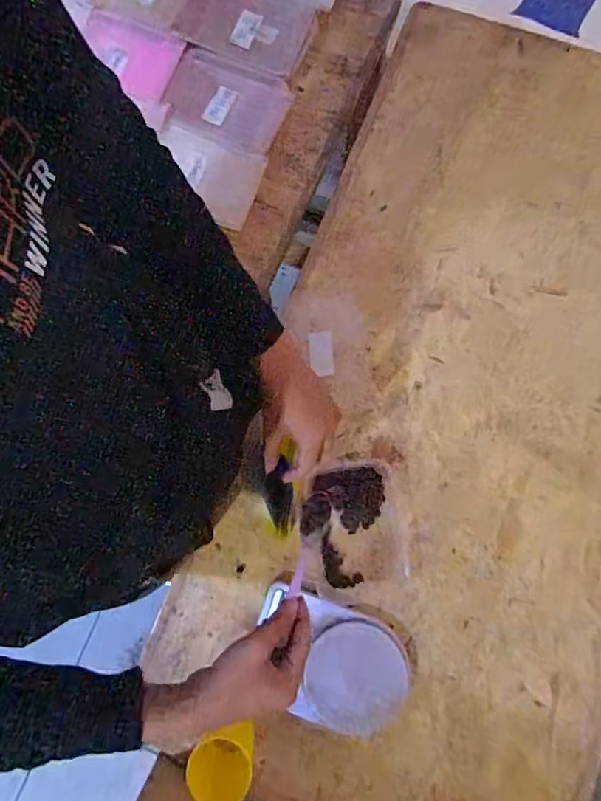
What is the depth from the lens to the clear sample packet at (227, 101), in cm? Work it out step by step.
Opposite edges: (170, 79), (281, 123)
Real size parallel to the image plane ≈ 18.0 cm
Apparent size = √((281 - 170)² + (123 - 79)²) = 119 px
Focal length ≈ 490 px
Depth = focal length · real size / apparent size = 490 · 18.0 / 119 = 74.1 cm
